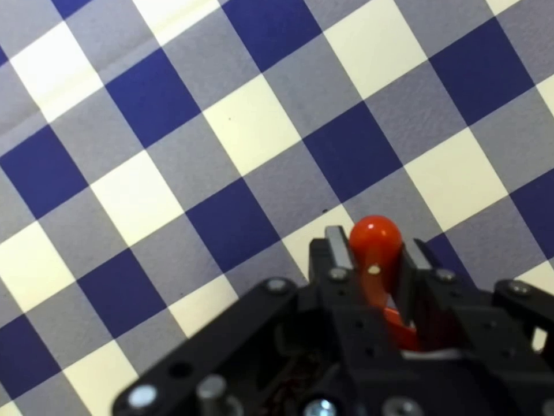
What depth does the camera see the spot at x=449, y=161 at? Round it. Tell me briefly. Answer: Around 23cm.
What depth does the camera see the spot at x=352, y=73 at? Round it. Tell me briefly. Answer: Around 23cm.
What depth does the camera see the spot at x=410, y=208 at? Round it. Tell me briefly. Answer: Around 24cm.
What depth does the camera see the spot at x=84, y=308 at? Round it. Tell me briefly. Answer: Around 26cm.
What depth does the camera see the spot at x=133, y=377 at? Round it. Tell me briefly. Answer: Around 27cm.
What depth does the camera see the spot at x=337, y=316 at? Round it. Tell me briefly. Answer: Around 10cm.
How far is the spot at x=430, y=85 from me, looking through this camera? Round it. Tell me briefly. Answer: 23cm or so.
